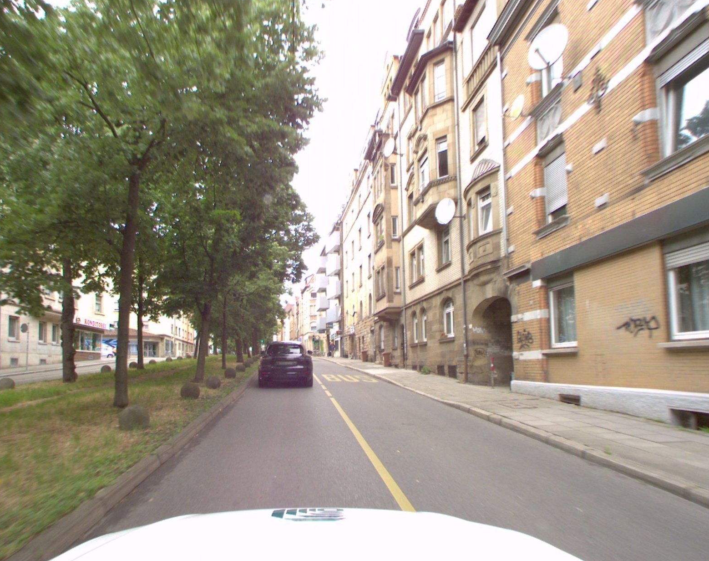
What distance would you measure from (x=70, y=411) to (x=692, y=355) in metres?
11.2

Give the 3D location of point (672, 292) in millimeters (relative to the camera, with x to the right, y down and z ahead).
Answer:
(5623, 282, 8726)

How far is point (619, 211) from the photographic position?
32.3 feet

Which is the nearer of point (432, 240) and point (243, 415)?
point (243, 415)

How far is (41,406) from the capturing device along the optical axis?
28.9 ft

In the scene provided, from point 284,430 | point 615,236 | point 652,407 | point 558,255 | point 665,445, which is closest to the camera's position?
point 665,445

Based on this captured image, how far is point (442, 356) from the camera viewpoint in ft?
64.7

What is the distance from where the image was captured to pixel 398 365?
87.4ft

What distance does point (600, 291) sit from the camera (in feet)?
34.1

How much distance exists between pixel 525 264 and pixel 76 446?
11635 mm

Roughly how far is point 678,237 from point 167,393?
11.4 m

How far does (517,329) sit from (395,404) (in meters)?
4.70

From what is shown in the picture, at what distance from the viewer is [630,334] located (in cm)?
947

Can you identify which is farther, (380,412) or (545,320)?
(545,320)

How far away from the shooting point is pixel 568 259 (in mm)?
11323

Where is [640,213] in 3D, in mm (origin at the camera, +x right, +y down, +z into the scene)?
(5273, -1151, 9266)

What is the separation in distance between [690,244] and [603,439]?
382 centimetres

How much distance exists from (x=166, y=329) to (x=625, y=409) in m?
68.1

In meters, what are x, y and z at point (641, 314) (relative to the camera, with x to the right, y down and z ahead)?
(5.43, 0.70, 9.23)

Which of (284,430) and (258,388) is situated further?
(258,388)

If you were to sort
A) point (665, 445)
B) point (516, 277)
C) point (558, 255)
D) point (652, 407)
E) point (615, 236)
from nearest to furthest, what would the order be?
1. point (665, 445)
2. point (652, 407)
3. point (615, 236)
4. point (558, 255)
5. point (516, 277)

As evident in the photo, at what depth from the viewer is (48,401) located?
30.8 feet

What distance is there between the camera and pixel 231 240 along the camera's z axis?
12770 mm
